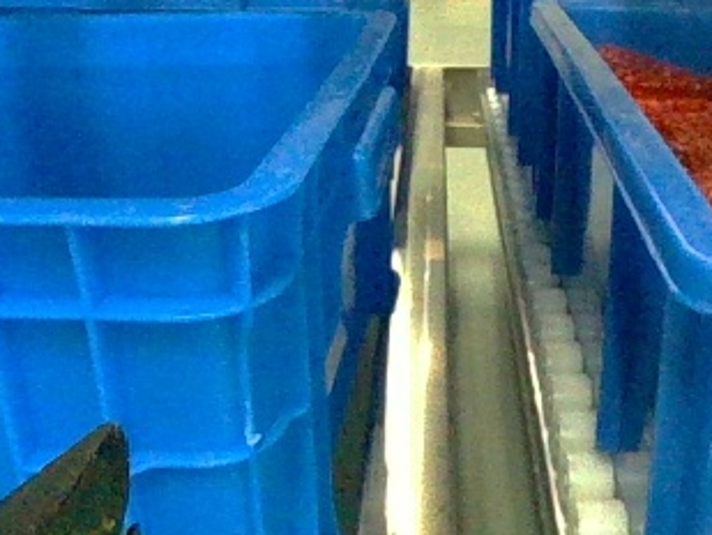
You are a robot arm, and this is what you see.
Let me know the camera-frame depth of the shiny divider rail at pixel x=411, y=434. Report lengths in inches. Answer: 17.9 inches or so.
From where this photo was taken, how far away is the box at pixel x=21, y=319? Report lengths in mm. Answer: Estimated at 249 millimetres.
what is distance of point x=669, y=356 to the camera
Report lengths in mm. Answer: 279 millimetres, roughly.
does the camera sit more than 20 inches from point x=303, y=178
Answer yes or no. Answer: No
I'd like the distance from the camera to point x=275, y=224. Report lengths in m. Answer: About 0.248 metres.
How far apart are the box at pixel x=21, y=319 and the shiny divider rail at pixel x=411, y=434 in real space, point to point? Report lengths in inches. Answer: roughly 9.6 inches
